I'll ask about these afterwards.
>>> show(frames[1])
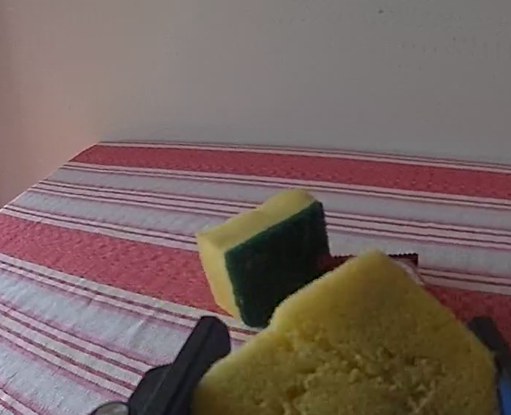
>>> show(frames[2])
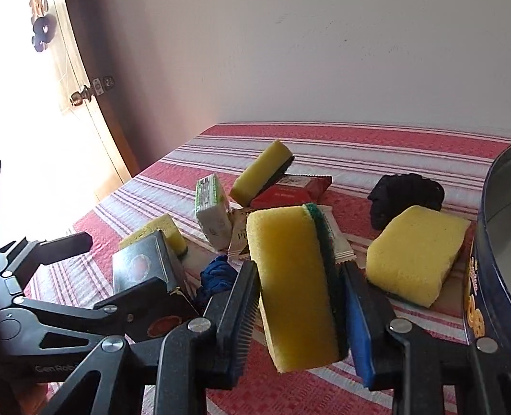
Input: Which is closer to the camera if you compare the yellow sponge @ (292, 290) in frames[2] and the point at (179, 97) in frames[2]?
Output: The yellow sponge @ (292, 290) in frames[2].
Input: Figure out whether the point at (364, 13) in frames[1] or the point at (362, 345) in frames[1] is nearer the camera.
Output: The point at (362, 345) in frames[1].
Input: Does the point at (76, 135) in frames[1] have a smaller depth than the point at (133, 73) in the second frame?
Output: Yes.
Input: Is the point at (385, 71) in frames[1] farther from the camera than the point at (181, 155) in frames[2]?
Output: No.
